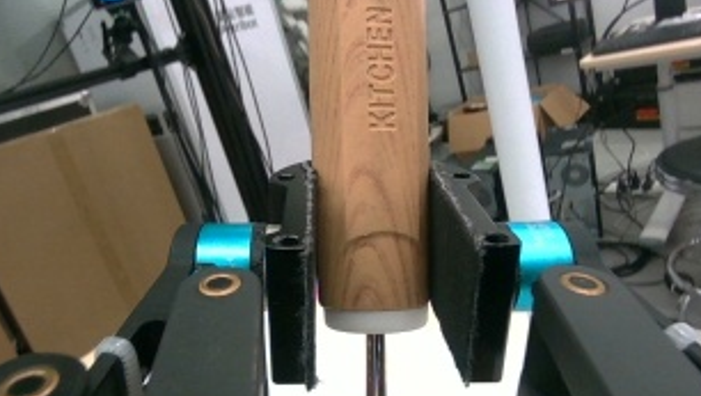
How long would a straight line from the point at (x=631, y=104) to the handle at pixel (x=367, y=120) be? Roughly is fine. They're about 2.74 m apart.
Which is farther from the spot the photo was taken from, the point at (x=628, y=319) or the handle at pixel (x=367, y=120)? The handle at pixel (x=367, y=120) sits farther back.
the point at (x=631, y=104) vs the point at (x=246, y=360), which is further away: The point at (x=631, y=104) is farther.
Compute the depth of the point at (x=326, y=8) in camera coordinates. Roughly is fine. Around 0.09 m.
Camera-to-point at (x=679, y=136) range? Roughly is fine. I'd estimate 1.67 m.
